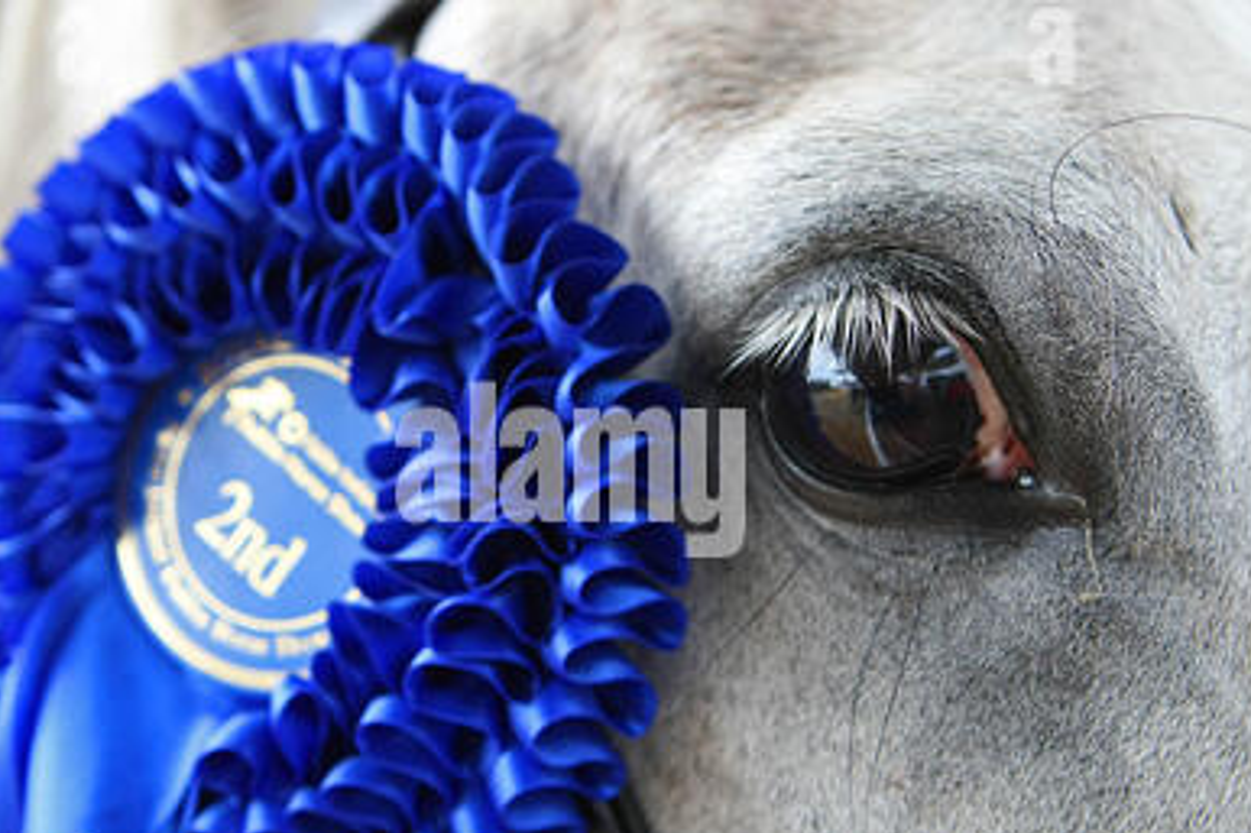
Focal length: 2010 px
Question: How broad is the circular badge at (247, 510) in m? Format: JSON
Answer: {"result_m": 0.050}

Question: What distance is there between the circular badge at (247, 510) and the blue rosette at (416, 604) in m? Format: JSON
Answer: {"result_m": 0.033}

